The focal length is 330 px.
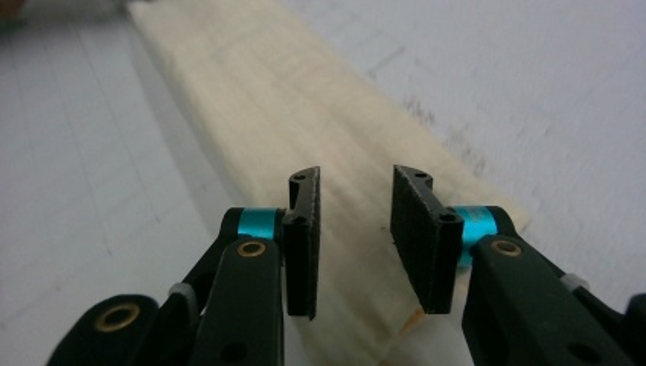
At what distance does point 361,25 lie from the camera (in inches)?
7.16

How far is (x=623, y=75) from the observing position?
0.439ft

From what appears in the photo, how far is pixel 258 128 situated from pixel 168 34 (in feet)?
0.377

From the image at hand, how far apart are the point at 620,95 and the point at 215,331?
6.54 inches

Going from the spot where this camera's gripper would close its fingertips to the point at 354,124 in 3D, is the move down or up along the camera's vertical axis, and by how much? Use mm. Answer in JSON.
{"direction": "up", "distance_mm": 32}

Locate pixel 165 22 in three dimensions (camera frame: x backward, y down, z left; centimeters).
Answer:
(-22.3, -10.9, 10.6)

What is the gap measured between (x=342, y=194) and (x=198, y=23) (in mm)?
164

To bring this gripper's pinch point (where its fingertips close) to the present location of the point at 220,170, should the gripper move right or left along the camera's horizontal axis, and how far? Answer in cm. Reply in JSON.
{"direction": "left", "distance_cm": 5.5}

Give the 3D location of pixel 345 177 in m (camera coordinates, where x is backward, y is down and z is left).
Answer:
(-0.132, -0.002, -0.009)

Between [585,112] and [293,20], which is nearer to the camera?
[585,112]

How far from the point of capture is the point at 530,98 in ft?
0.451

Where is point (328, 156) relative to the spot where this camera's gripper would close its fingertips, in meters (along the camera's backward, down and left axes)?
(-0.029, -0.018, 0.006)

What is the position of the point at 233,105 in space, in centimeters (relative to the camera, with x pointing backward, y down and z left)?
(-16.7, -3.9, 4.5)

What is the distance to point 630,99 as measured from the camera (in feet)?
0.420

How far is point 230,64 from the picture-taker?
185 millimetres

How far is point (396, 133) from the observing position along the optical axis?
0.141 meters

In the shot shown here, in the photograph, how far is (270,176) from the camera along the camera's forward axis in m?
0.138

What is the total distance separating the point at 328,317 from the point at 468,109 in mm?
102

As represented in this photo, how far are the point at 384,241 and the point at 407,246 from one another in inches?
0.58

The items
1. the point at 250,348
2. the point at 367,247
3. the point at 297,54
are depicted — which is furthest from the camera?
the point at 297,54

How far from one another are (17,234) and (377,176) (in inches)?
6.70

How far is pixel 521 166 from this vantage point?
123 mm

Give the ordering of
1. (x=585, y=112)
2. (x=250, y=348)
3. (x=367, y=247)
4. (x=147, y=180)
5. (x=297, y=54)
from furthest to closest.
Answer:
(x=297, y=54) > (x=147, y=180) > (x=585, y=112) > (x=367, y=247) > (x=250, y=348)

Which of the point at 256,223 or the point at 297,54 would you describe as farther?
the point at 297,54

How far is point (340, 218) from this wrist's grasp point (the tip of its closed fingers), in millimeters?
8

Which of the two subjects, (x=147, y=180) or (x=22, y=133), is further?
(x=22, y=133)

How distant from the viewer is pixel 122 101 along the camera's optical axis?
0.625ft
